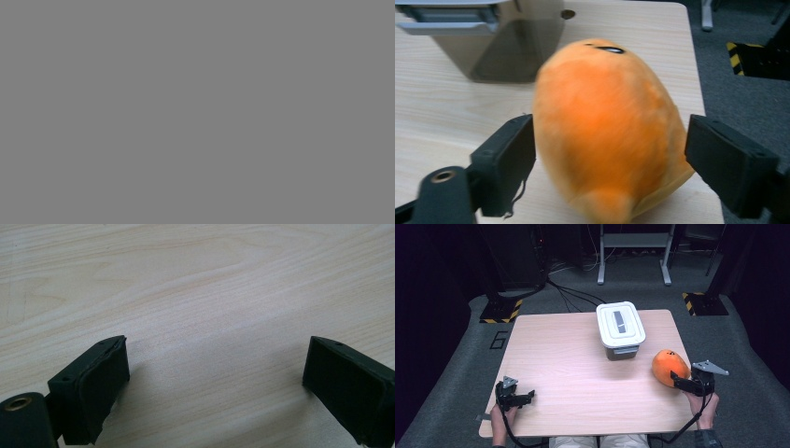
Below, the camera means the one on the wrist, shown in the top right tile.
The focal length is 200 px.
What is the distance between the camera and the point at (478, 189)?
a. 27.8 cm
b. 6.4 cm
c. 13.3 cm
b
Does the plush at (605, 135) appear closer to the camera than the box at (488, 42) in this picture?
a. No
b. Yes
b
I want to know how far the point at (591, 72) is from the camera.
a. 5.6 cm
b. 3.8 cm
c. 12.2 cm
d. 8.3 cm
c
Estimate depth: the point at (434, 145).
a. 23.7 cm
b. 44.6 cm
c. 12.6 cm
a
